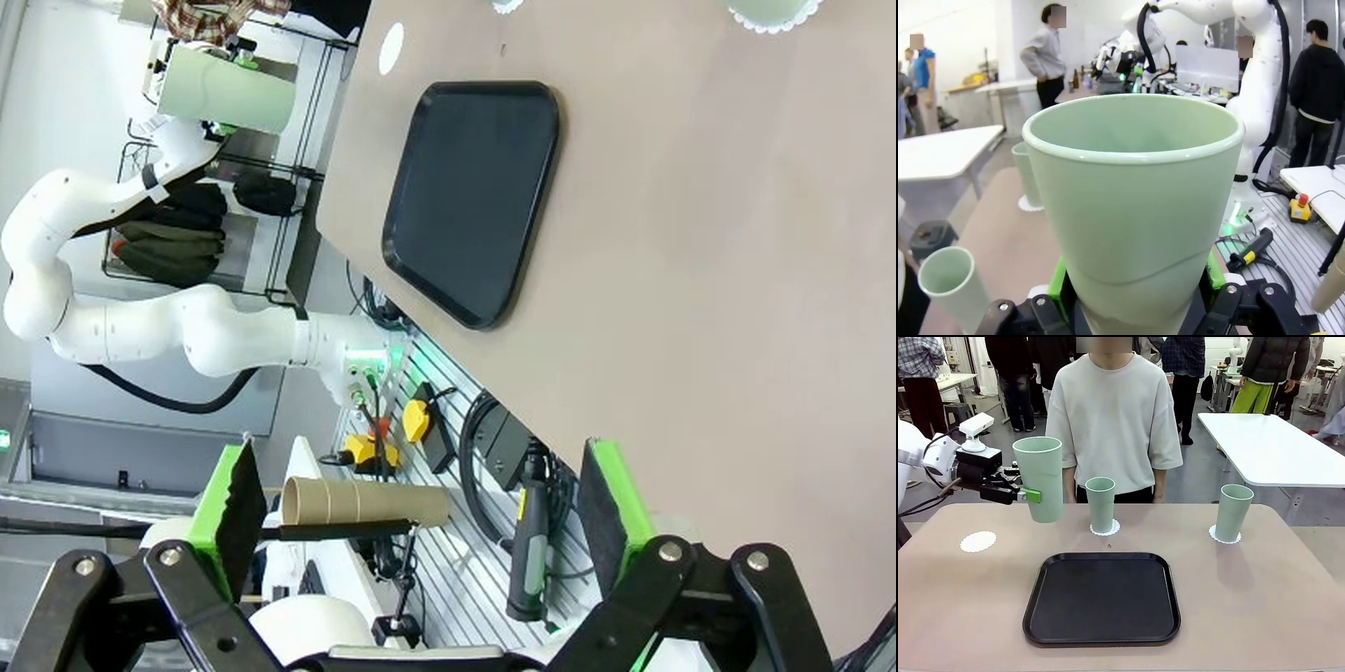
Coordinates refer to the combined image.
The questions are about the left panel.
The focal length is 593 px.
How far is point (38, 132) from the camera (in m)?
3.60
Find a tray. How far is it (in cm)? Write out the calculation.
Position in the image: (471, 200)
Edge pixels: (440, 306), (500, 82)
Apparent size = √((500 − 440)² + (306 − 82)²) = 232 px
True size ≈ 26.4 cm
Distance = focal length × true size / apparent size = 593 × 26.4 / 232 = 67.5 cm
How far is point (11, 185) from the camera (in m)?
3.63
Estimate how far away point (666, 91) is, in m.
0.42
